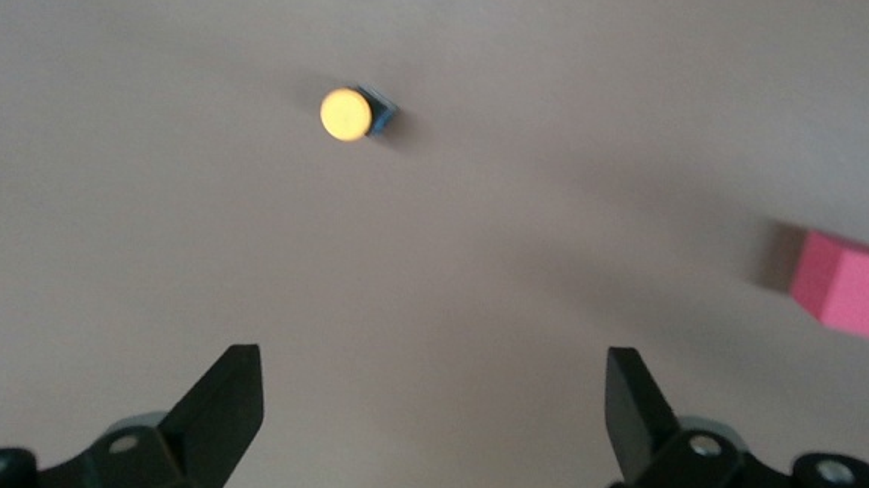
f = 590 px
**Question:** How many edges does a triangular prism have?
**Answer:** Nine edges

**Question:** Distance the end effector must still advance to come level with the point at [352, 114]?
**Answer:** 11.1 inches

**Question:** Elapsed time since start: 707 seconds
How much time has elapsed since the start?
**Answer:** 707 seconds have elapsed since the start.

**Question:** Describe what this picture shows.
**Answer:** Two black gripper fingers reach in from the bottom over a plain greyish surface, with a small yellow-topped object near the top and a pink block at the right edge.

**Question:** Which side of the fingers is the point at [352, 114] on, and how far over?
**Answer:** 3.1 inches left

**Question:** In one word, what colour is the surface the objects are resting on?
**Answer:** Grey

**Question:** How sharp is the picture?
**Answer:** It is a little soft and grainy, but the objects are still clear.

